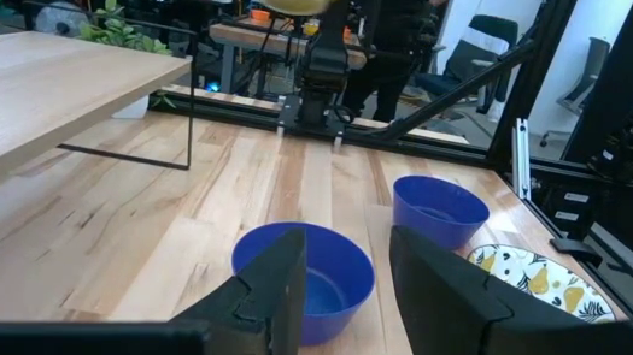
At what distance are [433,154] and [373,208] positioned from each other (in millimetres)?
286

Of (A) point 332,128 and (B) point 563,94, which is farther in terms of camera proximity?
(B) point 563,94

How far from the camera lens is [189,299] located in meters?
0.337

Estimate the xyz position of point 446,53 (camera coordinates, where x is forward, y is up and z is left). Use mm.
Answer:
(3679, 1172, -1228)

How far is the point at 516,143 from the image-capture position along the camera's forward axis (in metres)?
0.720

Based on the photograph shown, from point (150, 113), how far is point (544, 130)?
3822 mm

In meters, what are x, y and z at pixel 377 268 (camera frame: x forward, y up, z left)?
(0.423, -0.099, -0.067)

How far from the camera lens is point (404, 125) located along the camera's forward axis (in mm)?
759

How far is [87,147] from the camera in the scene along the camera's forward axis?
1.843 feet

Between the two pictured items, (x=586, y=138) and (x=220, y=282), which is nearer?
(x=220, y=282)

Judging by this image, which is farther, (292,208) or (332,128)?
(332,128)

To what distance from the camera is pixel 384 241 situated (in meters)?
0.475

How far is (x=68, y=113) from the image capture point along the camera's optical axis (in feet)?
0.876

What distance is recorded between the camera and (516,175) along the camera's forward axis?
0.702 m

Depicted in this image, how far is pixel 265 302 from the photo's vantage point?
6.4cm

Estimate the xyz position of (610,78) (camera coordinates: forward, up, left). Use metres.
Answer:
(2.498, 0.638, -1.899)

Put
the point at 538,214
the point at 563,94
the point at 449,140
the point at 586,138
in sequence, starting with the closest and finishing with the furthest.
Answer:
the point at 538,214 → the point at 449,140 → the point at 586,138 → the point at 563,94

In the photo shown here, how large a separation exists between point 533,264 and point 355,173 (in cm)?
32.4

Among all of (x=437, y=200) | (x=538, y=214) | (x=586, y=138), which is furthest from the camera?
(x=586, y=138)

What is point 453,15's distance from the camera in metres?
3.601

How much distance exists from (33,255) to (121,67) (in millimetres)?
196

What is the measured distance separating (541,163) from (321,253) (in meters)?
0.629

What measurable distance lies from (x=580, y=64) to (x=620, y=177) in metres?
3.326
